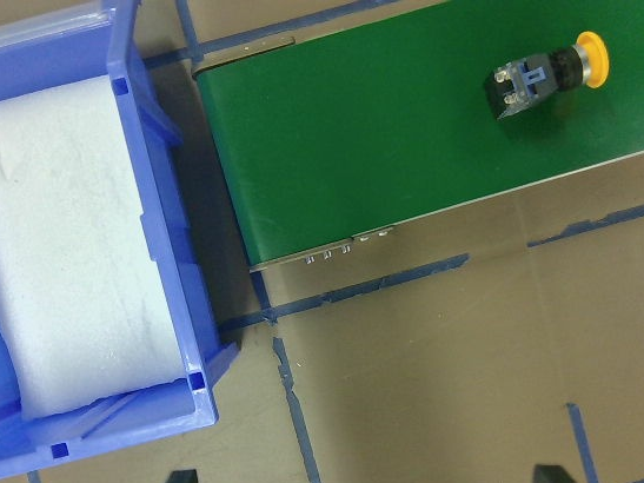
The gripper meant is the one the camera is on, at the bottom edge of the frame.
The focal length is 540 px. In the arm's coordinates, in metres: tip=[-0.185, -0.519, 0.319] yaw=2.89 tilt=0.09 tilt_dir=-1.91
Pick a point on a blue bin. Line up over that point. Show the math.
Blue bin: pixel (84, 41)
Spot straight below the gripper: (330, 341)
Error right in the picture: about -0.185 m
Error up in the picture: about 0.236 m
Picture right, in the arm's axes = (cos(yaw), sin(yaw)) = (cos(2.89), sin(2.89)) = (-0.969, 0.249)
Picture up, in the arm's axes = (-sin(yaw), cos(yaw)) = (-0.249, -0.969)
Move = error right * picture right + error up * picture up = -0.185 * (-0.969, 0.249) + 0.236 * (-0.249, -0.969) = (0.121, -0.275) m
Goal = tip + move = (-0.185, -0.519) + (0.121, -0.275) = (-0.064, -0.794) m
Length of the move = sqrt(0.121^2 + (-0.275)^2) = 0.300 m
Lined up before the move (within 0.02 m)? 0.300 >= 0.02, so no
